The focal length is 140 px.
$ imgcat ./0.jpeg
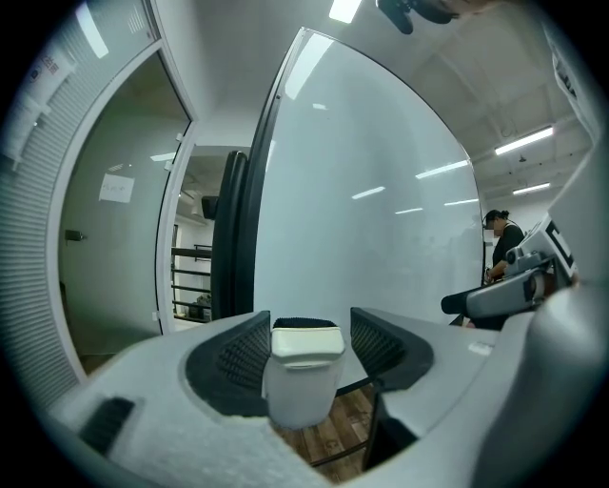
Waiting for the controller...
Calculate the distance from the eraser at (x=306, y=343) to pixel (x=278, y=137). ~205 millimetres.
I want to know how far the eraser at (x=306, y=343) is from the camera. ~87 millimetres.
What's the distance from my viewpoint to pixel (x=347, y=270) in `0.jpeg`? ~171 millimetres.
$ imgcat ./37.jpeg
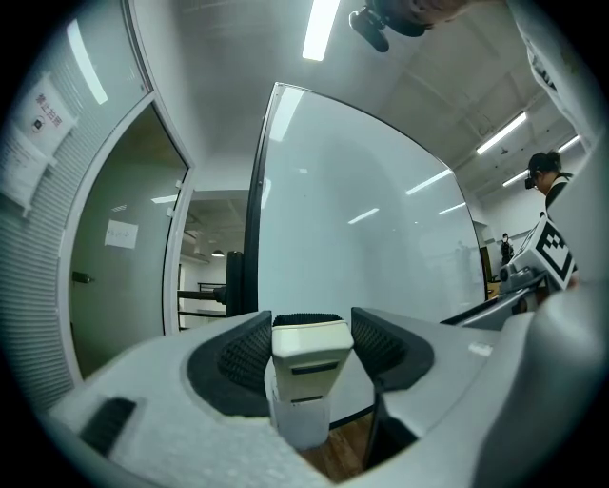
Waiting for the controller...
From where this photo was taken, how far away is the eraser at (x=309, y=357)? ~69 millimetres.
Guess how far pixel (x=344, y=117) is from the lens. ~359 millimetres.
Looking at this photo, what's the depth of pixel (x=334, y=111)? ~353 millimetres.
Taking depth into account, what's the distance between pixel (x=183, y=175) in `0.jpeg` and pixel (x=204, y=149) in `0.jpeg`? ~409 millimetres.
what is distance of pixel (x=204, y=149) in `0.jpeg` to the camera ~1247 millimetres.
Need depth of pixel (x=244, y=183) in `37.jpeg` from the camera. ~1550 millimetres.
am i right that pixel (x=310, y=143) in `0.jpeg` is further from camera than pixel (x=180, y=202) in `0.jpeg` No.
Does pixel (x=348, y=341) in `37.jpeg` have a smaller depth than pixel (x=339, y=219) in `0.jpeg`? Yes.
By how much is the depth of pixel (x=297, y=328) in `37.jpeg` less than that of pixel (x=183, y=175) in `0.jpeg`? 1041 millimetres.
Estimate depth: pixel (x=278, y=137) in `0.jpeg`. ~146 millimetres.
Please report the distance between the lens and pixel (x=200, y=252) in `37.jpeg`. ~3717 millimetres.
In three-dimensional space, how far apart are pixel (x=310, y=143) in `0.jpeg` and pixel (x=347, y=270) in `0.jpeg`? ~166 millimetres.
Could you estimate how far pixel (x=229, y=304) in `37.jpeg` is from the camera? ~156 millimetres.
